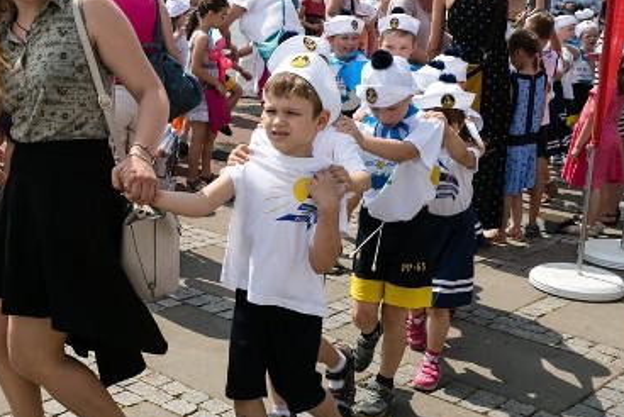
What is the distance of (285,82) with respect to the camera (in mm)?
3399

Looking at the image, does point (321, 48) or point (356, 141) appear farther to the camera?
point (321, 48)

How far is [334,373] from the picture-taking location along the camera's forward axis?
4.44m

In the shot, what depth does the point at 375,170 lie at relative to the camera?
4645 millimetres

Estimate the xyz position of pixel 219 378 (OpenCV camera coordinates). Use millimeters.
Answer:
(-497, 912, 4925)

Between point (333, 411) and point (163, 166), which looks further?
point (163, 166)

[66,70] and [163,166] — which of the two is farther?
[163,166]

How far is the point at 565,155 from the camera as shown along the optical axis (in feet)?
33.2

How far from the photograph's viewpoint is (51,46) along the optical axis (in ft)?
10.3

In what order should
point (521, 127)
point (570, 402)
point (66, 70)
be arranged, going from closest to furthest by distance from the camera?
point (66, 70)
point (570, 402)
point (521, 127)

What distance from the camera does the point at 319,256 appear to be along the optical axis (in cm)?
334

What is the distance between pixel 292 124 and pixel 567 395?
2526 millimetres

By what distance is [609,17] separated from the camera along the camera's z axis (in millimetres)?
6634

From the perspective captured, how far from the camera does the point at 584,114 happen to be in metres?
8.03

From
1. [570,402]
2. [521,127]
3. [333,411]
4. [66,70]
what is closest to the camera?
[66,70]

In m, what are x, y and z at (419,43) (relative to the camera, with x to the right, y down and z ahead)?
(0.83, -1.31, 7.54)

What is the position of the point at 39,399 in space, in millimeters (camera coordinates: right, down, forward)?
(-1110, 782, 3660)

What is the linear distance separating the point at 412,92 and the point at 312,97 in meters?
1.07

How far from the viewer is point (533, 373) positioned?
5.32 m

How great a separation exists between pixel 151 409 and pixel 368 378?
1.18 meters

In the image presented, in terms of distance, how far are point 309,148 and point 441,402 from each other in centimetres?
193

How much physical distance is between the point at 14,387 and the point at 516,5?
7.51m

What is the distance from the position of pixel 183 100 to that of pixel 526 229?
16.4 ft
